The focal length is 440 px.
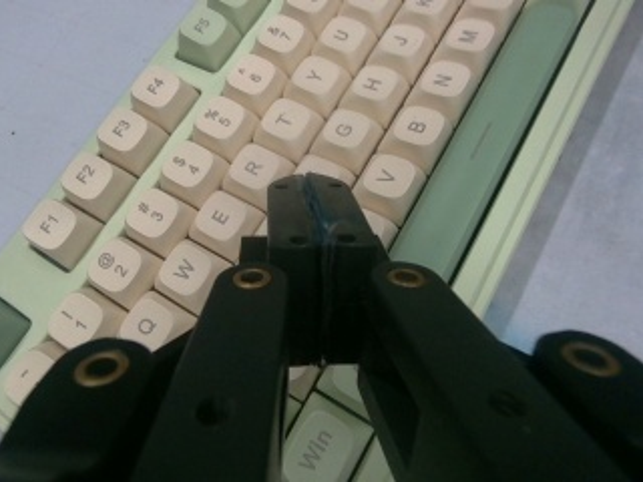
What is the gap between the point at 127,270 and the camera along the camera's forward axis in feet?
0.402

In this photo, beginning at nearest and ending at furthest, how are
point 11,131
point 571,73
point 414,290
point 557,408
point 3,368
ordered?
point 557,408 → point 414,290 → point 3,368 → point 571,73 → point 11,131

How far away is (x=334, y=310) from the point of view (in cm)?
8.8

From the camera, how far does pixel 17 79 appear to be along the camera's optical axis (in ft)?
0.698

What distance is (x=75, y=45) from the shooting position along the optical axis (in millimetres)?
216

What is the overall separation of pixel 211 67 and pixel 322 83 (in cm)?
4.2

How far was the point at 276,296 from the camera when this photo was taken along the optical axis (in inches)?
2.90

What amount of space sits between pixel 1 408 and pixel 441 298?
0.127 meters

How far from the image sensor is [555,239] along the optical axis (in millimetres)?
145

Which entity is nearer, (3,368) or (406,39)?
(3,368)

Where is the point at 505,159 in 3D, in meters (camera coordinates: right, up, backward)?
(0.052, 0.023, -0.130)

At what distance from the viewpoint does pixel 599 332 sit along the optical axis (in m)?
0.133

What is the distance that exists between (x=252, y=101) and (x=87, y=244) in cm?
7.0

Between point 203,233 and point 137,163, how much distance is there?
37 millimetres

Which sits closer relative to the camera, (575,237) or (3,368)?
(3,368)

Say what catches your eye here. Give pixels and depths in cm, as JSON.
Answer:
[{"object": "letter keys", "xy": [258, 171], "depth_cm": 13.3}]

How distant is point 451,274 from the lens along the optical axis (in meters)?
0.122

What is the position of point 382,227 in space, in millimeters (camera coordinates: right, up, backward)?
(16, 4, -122)
